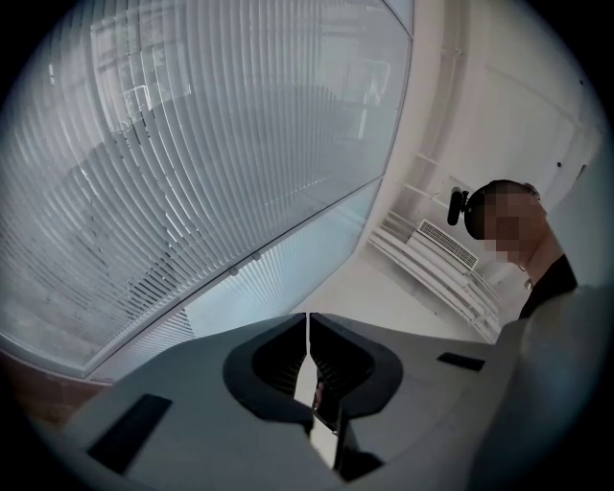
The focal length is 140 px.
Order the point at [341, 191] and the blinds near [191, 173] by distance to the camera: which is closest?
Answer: blinds near [191, 173]
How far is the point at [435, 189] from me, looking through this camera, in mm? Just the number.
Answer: 1321
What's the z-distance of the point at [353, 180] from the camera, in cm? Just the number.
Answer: 62.0
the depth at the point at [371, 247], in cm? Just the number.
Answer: 180.2
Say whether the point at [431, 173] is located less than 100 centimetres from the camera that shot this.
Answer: no
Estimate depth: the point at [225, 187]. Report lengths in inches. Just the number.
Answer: 10.9
